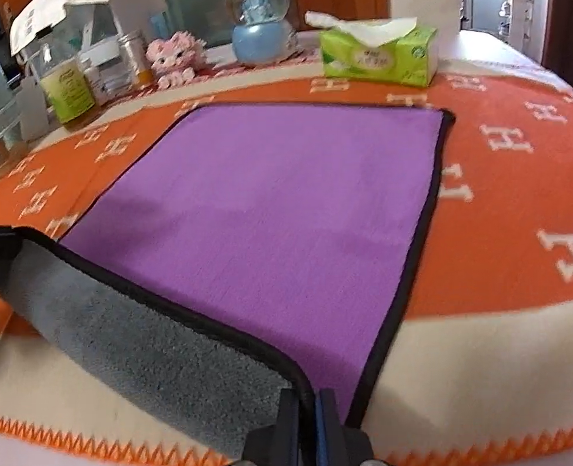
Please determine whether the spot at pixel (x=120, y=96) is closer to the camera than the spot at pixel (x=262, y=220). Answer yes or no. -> no
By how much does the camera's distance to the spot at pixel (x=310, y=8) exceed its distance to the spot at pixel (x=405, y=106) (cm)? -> 36.0
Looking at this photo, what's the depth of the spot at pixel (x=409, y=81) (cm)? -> 38.9
